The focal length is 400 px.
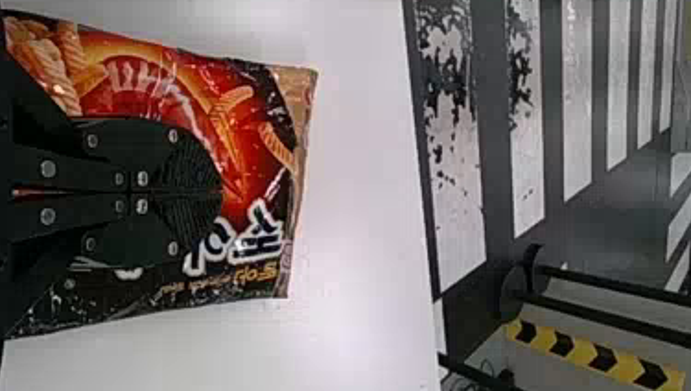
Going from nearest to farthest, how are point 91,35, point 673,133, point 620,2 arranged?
point 91,35 → point 620,2 → point 673,133

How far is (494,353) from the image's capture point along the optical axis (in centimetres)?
224.1

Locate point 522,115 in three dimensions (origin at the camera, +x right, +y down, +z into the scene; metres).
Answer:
(0.976, -0.443, 2.192)

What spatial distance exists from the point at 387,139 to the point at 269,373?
237mm

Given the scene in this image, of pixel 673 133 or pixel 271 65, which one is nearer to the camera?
pixel 271 65

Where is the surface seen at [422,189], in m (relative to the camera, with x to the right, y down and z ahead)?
(0.321, -0.027, 1.662)

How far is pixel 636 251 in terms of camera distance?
14.024 ft

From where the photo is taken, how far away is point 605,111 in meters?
3.132

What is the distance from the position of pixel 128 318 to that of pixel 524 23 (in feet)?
7.824

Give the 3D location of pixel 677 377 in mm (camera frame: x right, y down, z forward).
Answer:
(1450, 795, 1737)

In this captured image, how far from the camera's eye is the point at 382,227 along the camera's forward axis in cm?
40.2

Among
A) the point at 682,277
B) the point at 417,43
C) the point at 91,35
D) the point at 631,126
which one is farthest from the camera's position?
the point at 682,277

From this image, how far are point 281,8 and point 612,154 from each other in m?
3.866

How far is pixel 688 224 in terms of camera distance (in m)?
6.413

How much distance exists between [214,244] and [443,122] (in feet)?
5.166

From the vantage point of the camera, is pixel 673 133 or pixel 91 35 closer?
pixel 91 35

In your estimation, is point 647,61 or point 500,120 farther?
point 647,61

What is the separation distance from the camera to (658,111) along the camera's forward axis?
14.272 feet

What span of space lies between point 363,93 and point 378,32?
0.199 ft

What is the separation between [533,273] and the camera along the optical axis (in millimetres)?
2417

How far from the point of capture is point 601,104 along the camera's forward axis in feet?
10.082

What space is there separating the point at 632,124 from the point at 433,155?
3105 millimetres

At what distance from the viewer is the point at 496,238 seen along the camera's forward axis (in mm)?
2133
